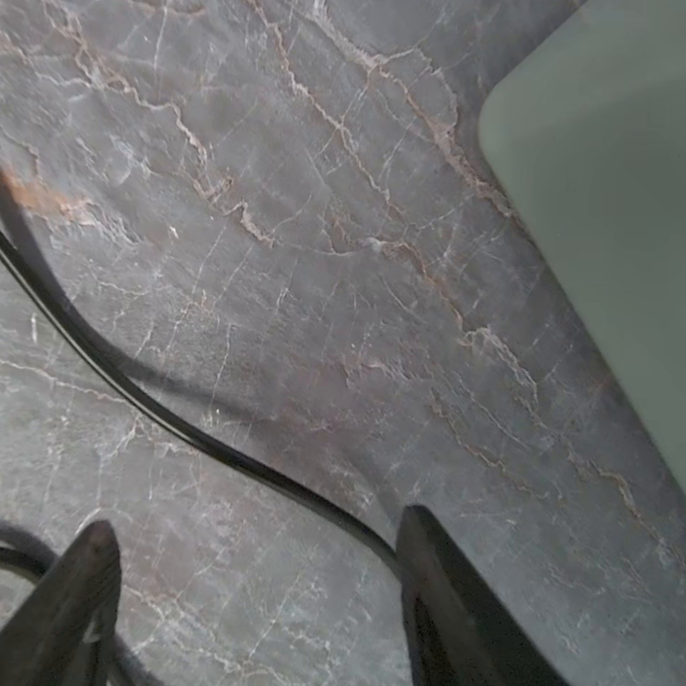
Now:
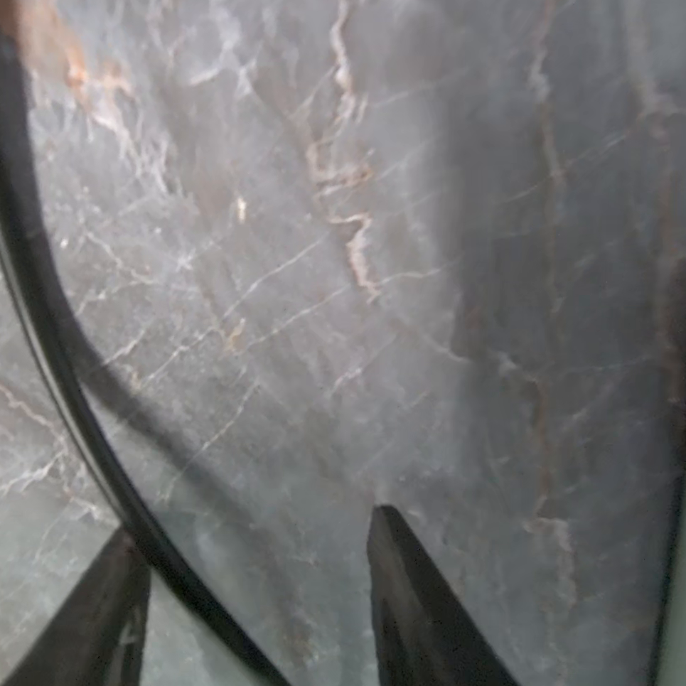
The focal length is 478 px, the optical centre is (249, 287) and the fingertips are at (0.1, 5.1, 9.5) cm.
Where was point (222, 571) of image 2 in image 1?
[269, 457]
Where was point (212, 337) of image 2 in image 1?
[192, 308]
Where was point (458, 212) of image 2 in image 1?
[294, 174]
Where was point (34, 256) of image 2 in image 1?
[66, 311]
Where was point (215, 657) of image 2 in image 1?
[296, 523]
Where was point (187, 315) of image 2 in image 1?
[172, 302]
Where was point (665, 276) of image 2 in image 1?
[446, 145]
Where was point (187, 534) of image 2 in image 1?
[235, 439]
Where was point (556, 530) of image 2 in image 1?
[485, 336]
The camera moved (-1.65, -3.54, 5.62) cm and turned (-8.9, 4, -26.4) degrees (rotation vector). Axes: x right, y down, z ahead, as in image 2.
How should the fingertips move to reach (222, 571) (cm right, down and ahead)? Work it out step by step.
Match in image 1: (269, 457)
Lens distortion: small
Corrected for the turn = (269, 457) rotated by (8.9, -4, 26.4) degrees = (178, 364)
Disparity in y = 364 - 571 = -207 px
Pixels from centre = 364 - 287 = 77 px
Depth = (focal length * move down - pixels from centre * move ahead) / disparity = (478 * (-3.54) - 77 * 5.62) / (-207) = (-1692.12 - 432.74) / (-207) = -2124.86 / (-207) = 10.3 cm
Right of the camera ≈ -0.6 cm
Down from the camera ≈ 5.8 cm
From the fingertips = (right, down, depth) - fingertips = (-0.6, 5.8, 10.3) - (0.1, 5.1, 9.5) = (-0.7, 0.7, 0.8) cm
If I closed now, would that point be between the fingertips? yes
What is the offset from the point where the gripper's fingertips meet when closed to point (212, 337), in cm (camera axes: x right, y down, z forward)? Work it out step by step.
Match in image 1: (192, 308)
Lens distortion: small
Corrected for the turn = (192, 308) rotated by (8.9, -4, 26.4) degrees = (172, 200)
Disparity in y = 200 - 337 = -137 px
Pixels from centre = 200 - 287 = -87 px
Depth = (focal length * move down - pixels from centre * move ahead) / disparity = (478 * (-3.54) - (-87) * 5.62) / (-137) = (-1692.12 - (-488.94)) / (-137) = -1203.18 / (-137) = 8.8 cm
Right of the camera = (x - centre x) * depth / focal length = (212 - 249) * 8.8 / 478 = -0.7 cm
Down from the camera = (y - centre y) * depth / focal length = (337 - 287) * 8.8 / 478 = 0.9 cm
From the fingertips = (right, down, depth) - fingertips = (-0.7, 0.9, 8.8) - (0.1, 5.1, 9.5) = (-0.8, -4.2, -0.7) cm
If I closed now, would that point be between the fingertips? no
